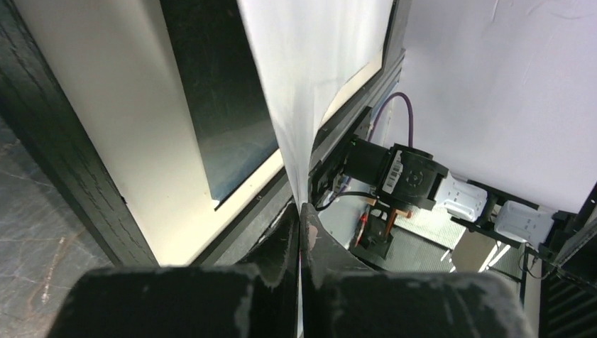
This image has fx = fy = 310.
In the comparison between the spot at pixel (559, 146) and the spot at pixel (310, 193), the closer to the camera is the spot at pixel (310, 193).
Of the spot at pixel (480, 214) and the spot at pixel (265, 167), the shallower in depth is the spot at pixel (265, 167).
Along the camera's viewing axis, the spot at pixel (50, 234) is 5.2 inches out.
